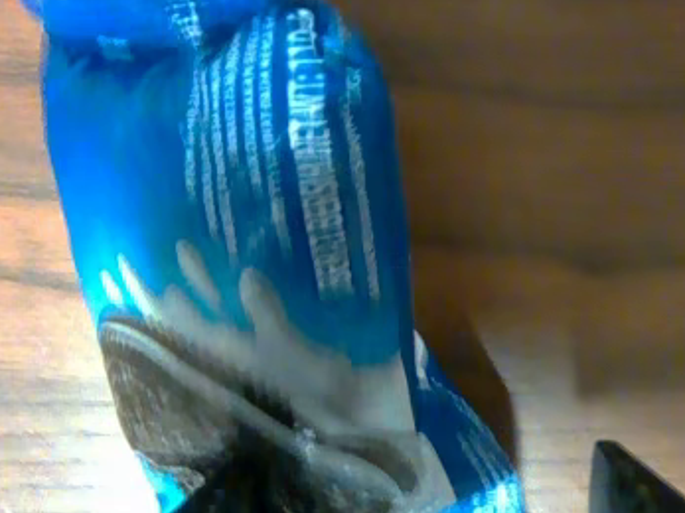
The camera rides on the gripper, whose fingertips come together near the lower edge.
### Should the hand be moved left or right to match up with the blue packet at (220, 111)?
left

